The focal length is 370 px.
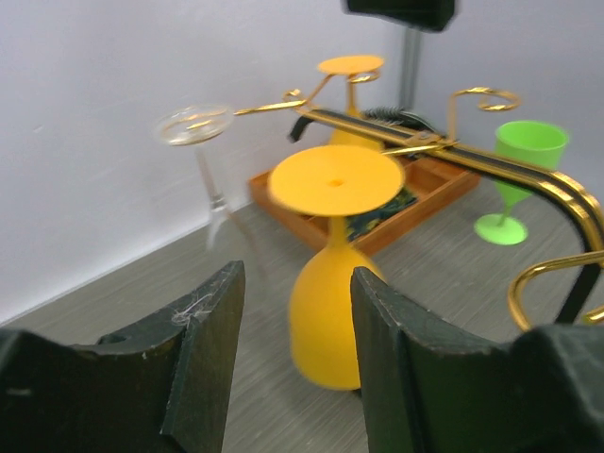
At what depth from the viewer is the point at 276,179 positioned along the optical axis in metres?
0.215

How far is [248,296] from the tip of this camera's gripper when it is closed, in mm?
392

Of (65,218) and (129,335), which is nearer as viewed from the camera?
(129,335)

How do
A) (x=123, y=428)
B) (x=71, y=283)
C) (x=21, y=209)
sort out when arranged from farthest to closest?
(x=71, y=283) > (x=21, y=209) > (x=123, y=428)

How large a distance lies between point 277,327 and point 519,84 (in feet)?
1.989

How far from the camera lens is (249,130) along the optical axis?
2.150ft

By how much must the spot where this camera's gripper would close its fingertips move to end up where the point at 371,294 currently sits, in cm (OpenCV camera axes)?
(2.2, 0.3, -4.2)

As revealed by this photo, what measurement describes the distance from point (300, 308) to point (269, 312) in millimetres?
236

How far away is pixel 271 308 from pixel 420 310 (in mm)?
425

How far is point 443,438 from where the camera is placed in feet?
0.202

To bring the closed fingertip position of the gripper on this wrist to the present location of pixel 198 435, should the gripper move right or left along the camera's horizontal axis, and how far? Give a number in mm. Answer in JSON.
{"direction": "left", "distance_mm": 22}

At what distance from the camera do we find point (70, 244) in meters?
0.551

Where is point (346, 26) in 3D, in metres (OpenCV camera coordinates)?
(0.083, -0.372, 0.679)

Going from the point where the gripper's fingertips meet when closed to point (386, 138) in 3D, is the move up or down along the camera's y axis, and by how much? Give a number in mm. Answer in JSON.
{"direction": "up", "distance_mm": 85}

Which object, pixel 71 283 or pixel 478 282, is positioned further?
pixel 71 283

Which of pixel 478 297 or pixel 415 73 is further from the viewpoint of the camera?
pixel 415 73

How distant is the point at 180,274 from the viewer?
0.570 metres

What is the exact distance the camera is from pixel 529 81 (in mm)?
649

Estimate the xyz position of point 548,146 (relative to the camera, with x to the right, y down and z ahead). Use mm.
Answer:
(339, -112, 503)

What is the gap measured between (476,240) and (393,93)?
428 mm

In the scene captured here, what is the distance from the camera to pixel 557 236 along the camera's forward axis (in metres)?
0.566

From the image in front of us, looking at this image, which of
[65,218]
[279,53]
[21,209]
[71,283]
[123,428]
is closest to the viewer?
[123,428]

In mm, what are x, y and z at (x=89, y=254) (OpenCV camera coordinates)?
(-334, 41, 576)

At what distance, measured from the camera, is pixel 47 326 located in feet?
1.681

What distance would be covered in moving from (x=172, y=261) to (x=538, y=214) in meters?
0.606

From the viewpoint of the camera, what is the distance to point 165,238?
644 mm

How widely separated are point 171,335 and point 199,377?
16 millimetres
